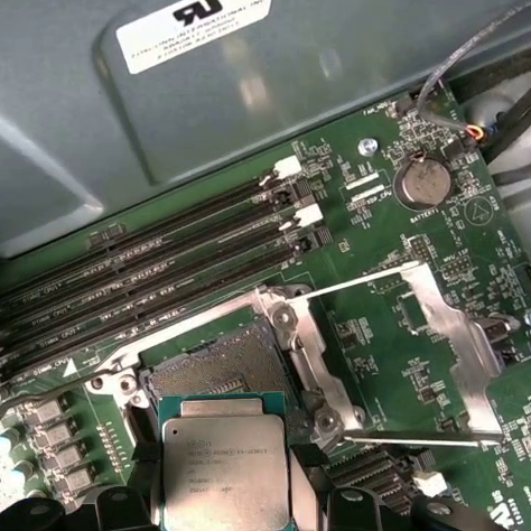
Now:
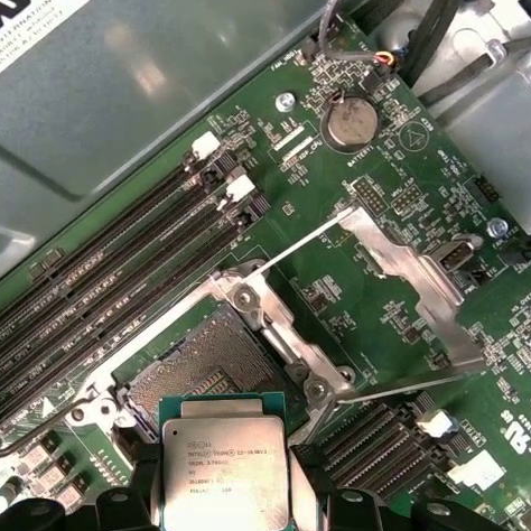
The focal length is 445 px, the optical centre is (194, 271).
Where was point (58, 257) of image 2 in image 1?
[120, 232]
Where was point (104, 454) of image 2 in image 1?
[111, 426]
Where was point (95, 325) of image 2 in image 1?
[136, 304]
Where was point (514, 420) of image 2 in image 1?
[503, 502]
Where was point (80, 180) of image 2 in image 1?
[166, 168]
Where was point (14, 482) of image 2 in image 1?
[19, 428]
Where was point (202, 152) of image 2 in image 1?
[282, 173]
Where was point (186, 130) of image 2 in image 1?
[269, 148]
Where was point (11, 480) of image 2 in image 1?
[18, 426]
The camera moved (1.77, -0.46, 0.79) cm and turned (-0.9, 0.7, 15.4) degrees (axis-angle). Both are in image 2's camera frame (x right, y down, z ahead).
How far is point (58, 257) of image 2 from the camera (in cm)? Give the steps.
Same point in image 1: (120, 232)
Lens distortion: small
Corrected for the turn = (120, 232) rotated by (0.9, -0.7, -15.4) degrees = (106, 247)
Shift in x = 106 - 58 = 48 px
Pixels from centre = 106 - 194 = -88 px
Depth = (focal length * move right - pixels from centre * move ahead) / shift = (445 * 1.77 - (-88) * 0.79) / 48 = (787.65 - (-69.52)) / 48 = 857.17 / 48 = 17.9 cm
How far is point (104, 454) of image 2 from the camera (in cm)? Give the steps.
Same point in image 1: (111, 426)
Lens distortion: small
Corrected for the turn = (111, 426) rotated by (0.9, -0.7, -15.4) degrees = (149, 436)
Shift in x = 149 - 104 = 45 px
Pixels from centre = 149 - 194 = -45 px
Depth = (focal length * move right - pixels from centre * move ahead) / shift = (445 * 1.77 - (-45) * 0.79) / 45 = (787.65 - (-35.55)) / 45 = 823.2 / 45 = 18.3 cm
